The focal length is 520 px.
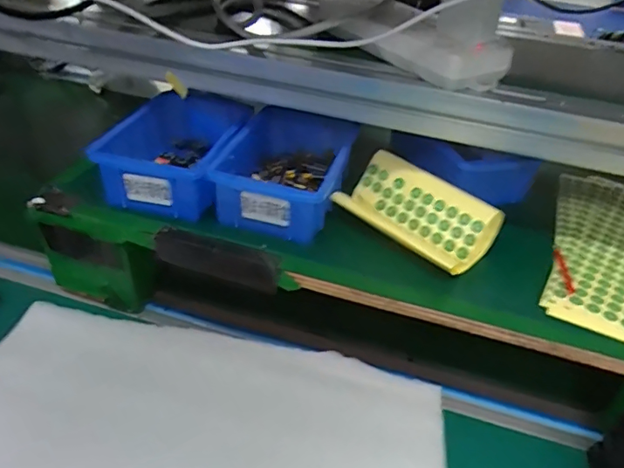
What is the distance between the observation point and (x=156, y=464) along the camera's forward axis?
380mm

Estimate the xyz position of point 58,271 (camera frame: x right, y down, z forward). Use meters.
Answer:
(-0.245, 0.037, 0.502)

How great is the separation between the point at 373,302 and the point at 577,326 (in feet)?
0.481

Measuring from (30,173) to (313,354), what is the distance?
441mm

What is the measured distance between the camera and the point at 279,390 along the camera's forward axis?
428 millimetres

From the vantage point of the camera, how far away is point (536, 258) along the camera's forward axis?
1.409 feet

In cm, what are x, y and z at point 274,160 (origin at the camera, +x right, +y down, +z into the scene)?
(-3.6, -7.1, 50.0)

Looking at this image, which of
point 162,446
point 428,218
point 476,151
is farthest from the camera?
point 476,151

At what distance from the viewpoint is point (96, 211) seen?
0.454m

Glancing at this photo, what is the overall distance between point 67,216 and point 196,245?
0.122 meters

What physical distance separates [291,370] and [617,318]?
25.5cm

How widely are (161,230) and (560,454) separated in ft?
1.213

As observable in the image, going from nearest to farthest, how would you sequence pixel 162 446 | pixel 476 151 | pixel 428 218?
pixel 162 446, pixel 428 218, pixel 476 151

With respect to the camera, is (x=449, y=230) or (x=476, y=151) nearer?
(x=449, y=230)

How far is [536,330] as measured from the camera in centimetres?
37.8

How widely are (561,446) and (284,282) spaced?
0.259 m

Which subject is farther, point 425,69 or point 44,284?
point 44,284

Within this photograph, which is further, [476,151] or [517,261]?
[476,151]

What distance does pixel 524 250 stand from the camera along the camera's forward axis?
43.6 centimetres

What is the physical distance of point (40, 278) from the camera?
1.727 ft

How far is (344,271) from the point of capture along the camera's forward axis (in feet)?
1.335

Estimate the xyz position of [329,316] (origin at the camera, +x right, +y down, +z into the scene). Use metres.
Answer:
(0.016, 0.077, 0.485)

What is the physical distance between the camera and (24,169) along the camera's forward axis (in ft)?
2.167
